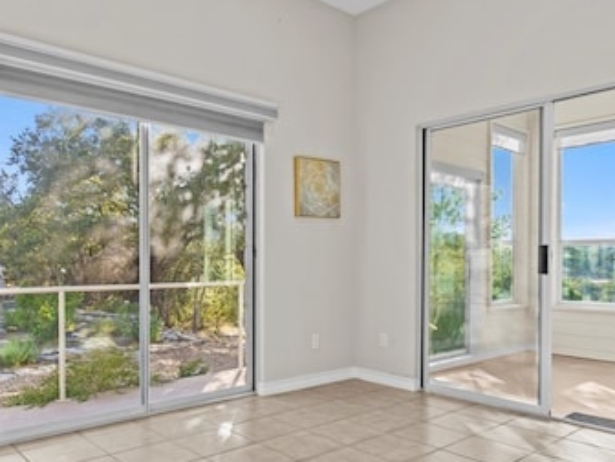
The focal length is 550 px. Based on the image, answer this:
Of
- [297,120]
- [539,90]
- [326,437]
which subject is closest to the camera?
[326,437]

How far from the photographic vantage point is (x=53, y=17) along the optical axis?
3040 mm

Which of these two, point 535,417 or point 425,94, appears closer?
point 535,417

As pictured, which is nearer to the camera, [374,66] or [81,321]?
[81,321]

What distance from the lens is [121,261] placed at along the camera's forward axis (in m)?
3.41

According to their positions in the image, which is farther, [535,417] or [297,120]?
[297,120]

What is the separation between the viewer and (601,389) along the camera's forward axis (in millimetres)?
4388

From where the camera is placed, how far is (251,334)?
4089 millimetres

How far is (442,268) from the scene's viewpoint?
4301 millimetres

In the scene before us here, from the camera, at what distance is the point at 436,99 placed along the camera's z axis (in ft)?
13.9

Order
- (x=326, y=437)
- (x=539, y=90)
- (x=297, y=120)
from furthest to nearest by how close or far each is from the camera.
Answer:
(x=297, y=120) → (x=539, y=90) → (x=326, y=437)

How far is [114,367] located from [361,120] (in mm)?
2826

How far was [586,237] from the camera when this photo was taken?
5999 millimetres

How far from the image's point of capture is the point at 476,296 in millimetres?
4090

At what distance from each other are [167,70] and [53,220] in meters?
1.21

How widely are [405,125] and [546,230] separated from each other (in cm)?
137

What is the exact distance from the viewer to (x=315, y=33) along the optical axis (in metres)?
4.53

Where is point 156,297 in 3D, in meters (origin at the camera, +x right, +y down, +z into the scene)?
(-1.01, 0.45, 3.58)

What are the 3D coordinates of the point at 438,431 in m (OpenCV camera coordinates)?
(0.76, 1.18, 3.26)

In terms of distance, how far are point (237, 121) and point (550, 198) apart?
2178 mm

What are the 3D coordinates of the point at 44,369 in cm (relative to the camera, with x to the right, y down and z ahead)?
(-155, 82, 314)

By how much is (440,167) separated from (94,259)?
104 inches

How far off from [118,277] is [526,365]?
2739 mm
